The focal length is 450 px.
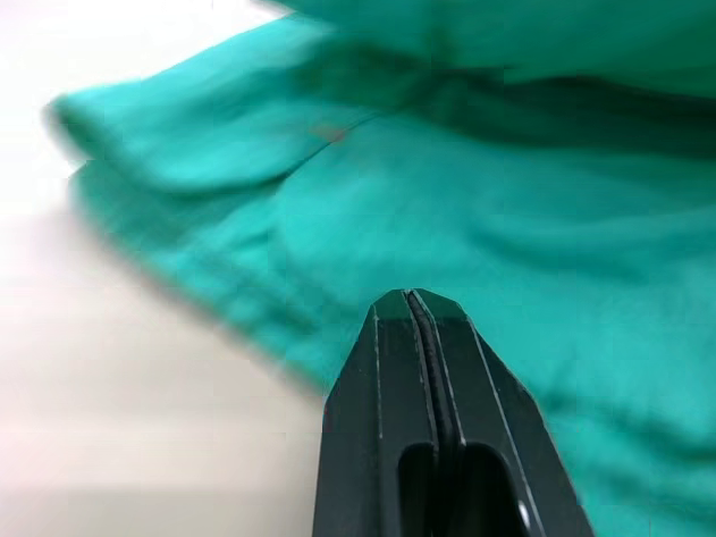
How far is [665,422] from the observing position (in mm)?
82

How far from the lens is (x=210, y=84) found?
0.135 metres

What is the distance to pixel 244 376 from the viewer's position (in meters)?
0.104

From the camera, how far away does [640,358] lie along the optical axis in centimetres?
8.8

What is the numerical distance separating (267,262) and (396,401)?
5.8 cm

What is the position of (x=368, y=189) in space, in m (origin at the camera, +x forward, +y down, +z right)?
(0.120, -0.021, 0.003)

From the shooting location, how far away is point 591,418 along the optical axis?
3.32 inches

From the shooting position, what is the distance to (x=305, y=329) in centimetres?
10.3

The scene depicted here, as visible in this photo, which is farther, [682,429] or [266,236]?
[266,236]

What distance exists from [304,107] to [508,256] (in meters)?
0.078

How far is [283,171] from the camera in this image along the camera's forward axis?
124 millimetres

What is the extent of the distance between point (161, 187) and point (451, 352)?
3.48 inches

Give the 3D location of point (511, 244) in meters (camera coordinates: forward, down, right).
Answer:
(0.109, -0.006, 0.037)

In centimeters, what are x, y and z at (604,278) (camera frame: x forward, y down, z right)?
(10.1, 0.2, 5.6)

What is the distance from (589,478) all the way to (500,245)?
53 millimetres

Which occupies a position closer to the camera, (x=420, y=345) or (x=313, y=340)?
(x=420, y=345)

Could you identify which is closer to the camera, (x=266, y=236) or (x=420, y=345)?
(x=420, y=345)

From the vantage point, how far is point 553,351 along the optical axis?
9.1 centimetres

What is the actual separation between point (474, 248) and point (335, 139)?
0.181 feet

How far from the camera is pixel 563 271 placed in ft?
0.340

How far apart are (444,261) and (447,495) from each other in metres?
0.057
